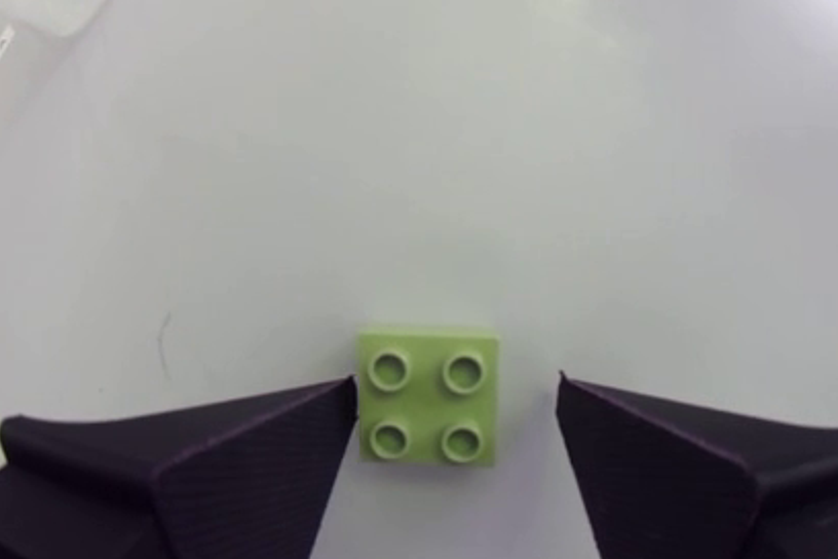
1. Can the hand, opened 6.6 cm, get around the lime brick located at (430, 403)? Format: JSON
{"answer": true}
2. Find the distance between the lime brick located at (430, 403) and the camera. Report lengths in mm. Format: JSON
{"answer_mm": 103}
